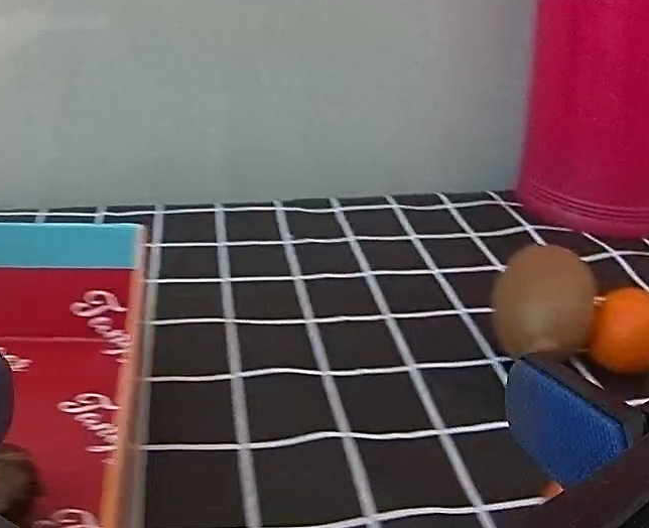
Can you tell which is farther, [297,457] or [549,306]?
[549,306]

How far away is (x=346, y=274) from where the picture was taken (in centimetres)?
41.3

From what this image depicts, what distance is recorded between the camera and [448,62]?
1.731 ft

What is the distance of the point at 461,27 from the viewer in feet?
1.701

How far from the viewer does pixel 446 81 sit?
533 millimetres

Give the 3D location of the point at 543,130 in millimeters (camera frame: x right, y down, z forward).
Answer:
(148, -87, 486)

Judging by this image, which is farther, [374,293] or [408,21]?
[408,21]

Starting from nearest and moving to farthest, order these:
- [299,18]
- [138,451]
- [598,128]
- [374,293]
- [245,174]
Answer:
[138,451] → [374,293] → [598,128] → [299,18] → [245,174]

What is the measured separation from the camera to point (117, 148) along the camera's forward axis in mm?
511

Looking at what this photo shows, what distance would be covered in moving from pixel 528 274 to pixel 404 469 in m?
0.110

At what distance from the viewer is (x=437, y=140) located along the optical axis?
549 millimetres

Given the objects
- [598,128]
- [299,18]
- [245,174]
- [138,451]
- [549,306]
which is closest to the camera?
[138,451]

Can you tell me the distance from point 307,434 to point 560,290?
0.411 ft

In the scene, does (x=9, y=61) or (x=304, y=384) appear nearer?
(x=304, y=384)

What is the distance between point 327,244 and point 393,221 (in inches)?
2.38

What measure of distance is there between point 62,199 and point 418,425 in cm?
33.7

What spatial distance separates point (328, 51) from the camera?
510 mm

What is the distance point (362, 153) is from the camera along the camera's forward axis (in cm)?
54.3

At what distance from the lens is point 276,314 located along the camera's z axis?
1.212 ft

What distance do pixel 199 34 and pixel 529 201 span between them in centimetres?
25.4

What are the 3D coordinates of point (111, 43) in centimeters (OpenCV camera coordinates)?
(-14.4, -14.8, 48.1)

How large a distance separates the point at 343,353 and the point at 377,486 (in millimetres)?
90

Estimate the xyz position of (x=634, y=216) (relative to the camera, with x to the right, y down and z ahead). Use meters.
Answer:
(0.202, -0.027, 0.462)
